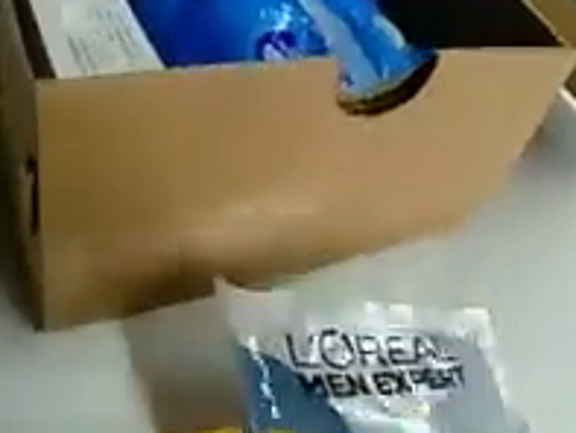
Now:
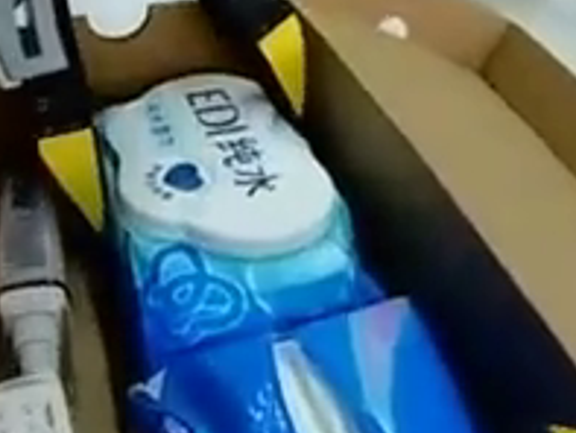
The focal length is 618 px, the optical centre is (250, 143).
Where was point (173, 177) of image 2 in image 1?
out of view
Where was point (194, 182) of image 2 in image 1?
out of view
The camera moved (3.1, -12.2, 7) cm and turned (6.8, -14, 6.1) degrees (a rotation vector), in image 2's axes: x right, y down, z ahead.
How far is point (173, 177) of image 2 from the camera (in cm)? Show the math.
In image 1: out of view, so can't triangulate
Estimated depth ≈ 21.7 cm
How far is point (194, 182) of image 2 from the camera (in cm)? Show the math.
In image 1: out of view, so can't triangulate
Estimated depth ≈ 21.5 cm
